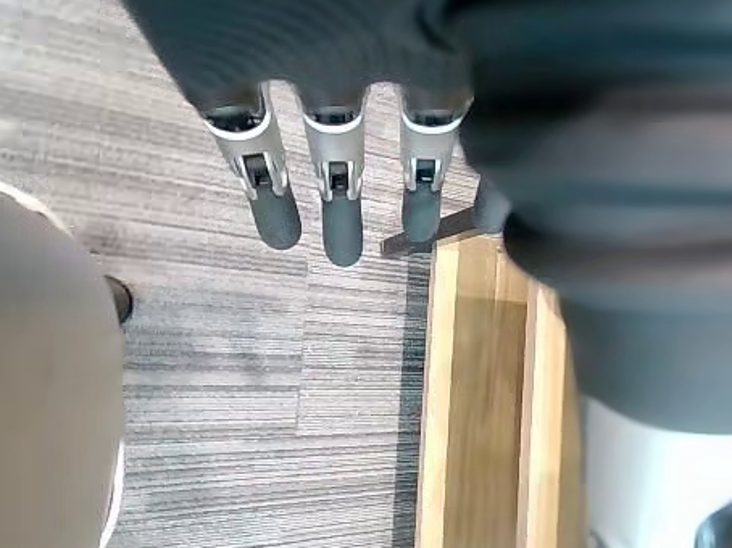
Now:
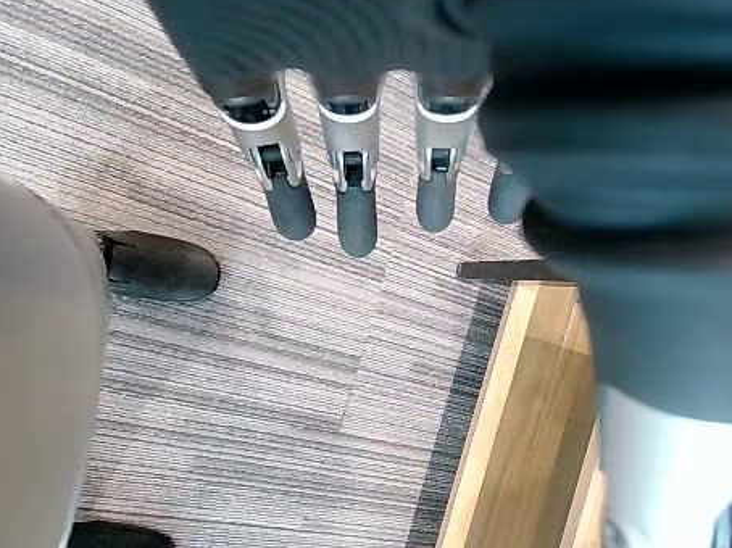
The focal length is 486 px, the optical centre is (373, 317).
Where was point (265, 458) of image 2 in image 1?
[225, 479]
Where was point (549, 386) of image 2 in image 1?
[490, 341]
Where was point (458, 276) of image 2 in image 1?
[383, 254]
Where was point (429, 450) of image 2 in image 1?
[394, 432]
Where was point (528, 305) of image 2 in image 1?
[452, 266]
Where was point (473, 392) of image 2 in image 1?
[422, 365]
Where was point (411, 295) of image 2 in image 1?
[340, 283]
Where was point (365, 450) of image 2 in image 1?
[328, 447]
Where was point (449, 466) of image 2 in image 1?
[416, 443]
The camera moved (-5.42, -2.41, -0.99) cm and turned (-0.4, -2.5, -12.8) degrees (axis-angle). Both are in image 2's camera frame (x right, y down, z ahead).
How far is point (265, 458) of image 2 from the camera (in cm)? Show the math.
Same point in image 1: (225, 479)
Lens distortion: small
Corrected for the turn = (225, 479) rotated by (0.4, 2.5, 12.8) degrees = (217, 439)
Disparity in x = 217 - 265 = -48 px
Pixels from centre = 217 - 373 = -156 px
Depth = (focal length * move right - pixels from centre * move ahead) / disparity = (486 * (-5.42) - (-156) * (-0.99)) / (-48) = (-2634.12 - 154.44) / (-48) = -2788.56 / (-48) = 58.1 cm
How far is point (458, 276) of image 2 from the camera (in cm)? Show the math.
Same point in image 1: (383, 254)
Lens distortion: small
Corrected for the turn = (383, 254) rotated by (0.4, 2.5, 12.8) degrees = (418, 257)
Disparity in x = 418 - 458 = -40 px
Pixels from centre = 418 - 373 = 45 px
Depth = (focal length * move right - pixels from centre * move ahead) / disparity = (486 * (-5.42) - 45 * (-0.99)) / (-40) = (-2634.12 - (-44.55)) / (-40) = -2589.57 / (-40) = 64.7 cm
